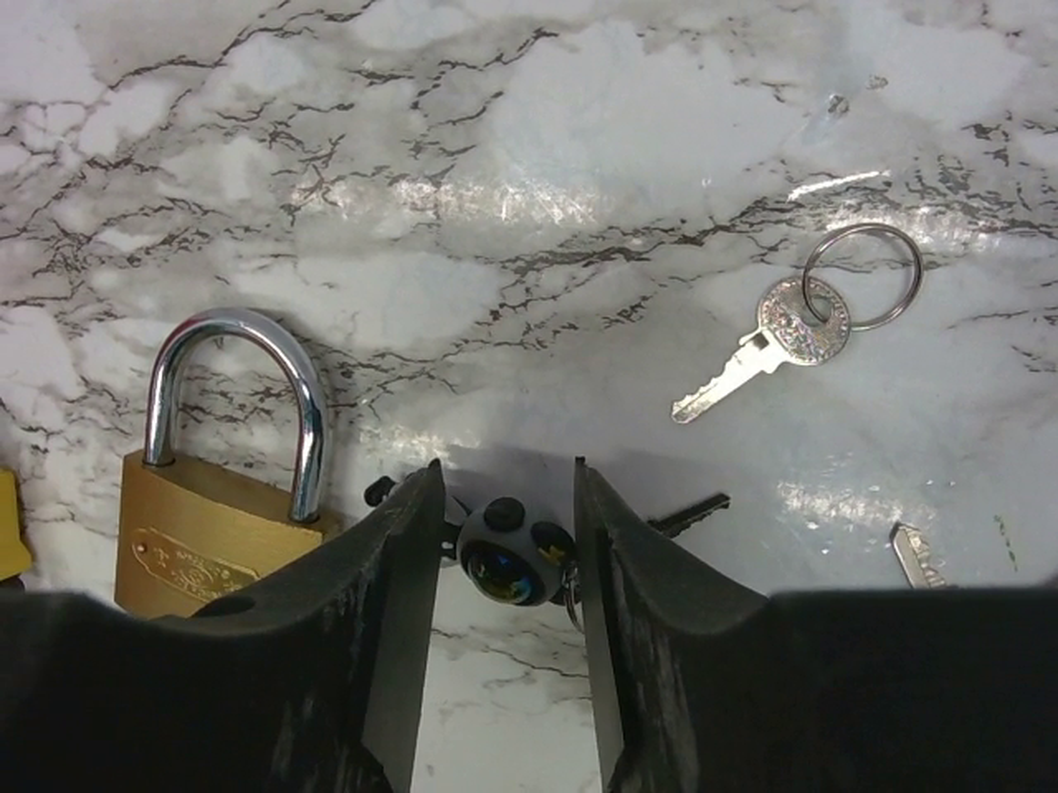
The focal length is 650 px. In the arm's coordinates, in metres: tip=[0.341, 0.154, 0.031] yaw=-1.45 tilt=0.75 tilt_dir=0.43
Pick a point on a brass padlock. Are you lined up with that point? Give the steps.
Brass padlock: pixel (207, 529)
Going straight down, the gripper lands at: (527, 466)
Gap right in the picture ≈ -0.086 m
Gap up in the picture ≈ -0.019 m
Picture right, in the arm's axes = (cos(yaw), sin(yaw)) = (cos(-1.45), sin(-1.45)) = (0.121, -0.993)
Picture up, in the arm's axes = (-sin(yaw), cos(yaw)) = (0.993, 0.121)
Move = gap right · picture right + gap up · picture up = -0.086 · (0.121, -0.993) + (-0.019) · (0.993, 0.121) = (-0.029, 0.083) m
Target = tip + move = (0.341, 0.154) + (-0.029, 0.083) = (0.312, 0.237) m
Distance to move = √((-0.029)² + 0.083²) = 0.088 m
Lined up (within 0.02 m)? 0.088 ≥ 0.02, so no
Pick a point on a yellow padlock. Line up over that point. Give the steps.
Yellow padlock: pixel (17, 560)
Going straight down, the gripper lands at: (527, 466)
Gap right in the picture ≈ -0.173 m
Gap up in the picture ≈ -0.040 m
Picture right, in the arm's axes = (cos(yaw), sin(yaw)) = (cos(-1.45), sin(-1.45)) = (0.121, -0.993)
Picture up, in the arm's axes = (-sin(yaw), cos(yaw)) = (0.993, 0.121)
Move = gap right · picture right + gap up · picture up = -0.173 · (0.121, -0.993) + (-0.040) · (0.993, 0.121) = (-0.061, 0.167) m
Target = tip + move = (0.341, 0.154) + (-0.061, 0.167) = (0.280, 0.321) m
Distance to move = √((-0.061)² + 0.167²) = 0.178 m
Lined up to begin with (within 0.02 m)? 0.178 ≥ 0.02, so no
